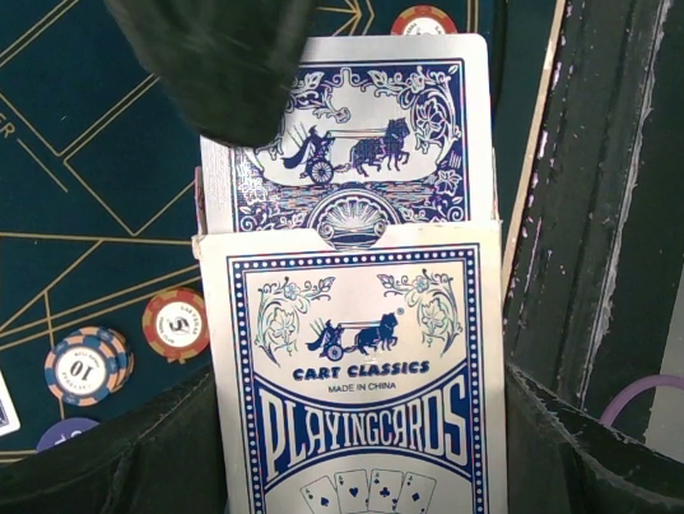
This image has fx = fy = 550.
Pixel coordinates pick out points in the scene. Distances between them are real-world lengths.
how far apart the point at (177, 92) and the point at (298, 61)

0.016 metres

I need the actual distance from the point at (587, 346) to the point at (37, 352), not the on-screen one.

0.337 metres

Distance of the point at (177, 92) from the lens?

0.074 metres

In this picture, how far from the camera is the point at (298, 61)?

0.076 metres

depth from camera for the point at (24, 225)

0.337 metres

